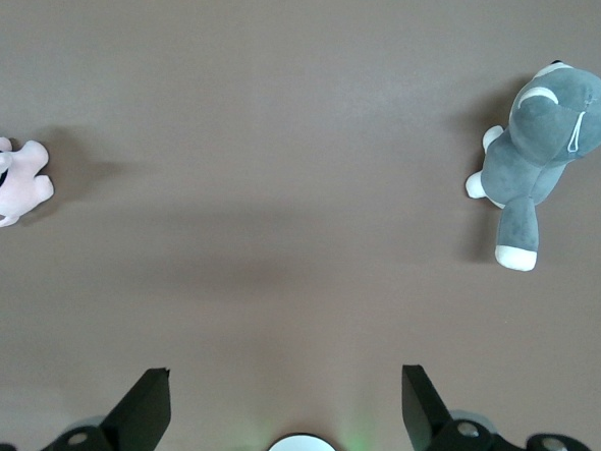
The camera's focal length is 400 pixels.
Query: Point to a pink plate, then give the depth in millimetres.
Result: I'd need a view that shows the pink plate, and this one doesn't.
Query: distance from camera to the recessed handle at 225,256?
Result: I can't spot any recessed handle.
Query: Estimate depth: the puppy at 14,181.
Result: Approximately 591 mm.
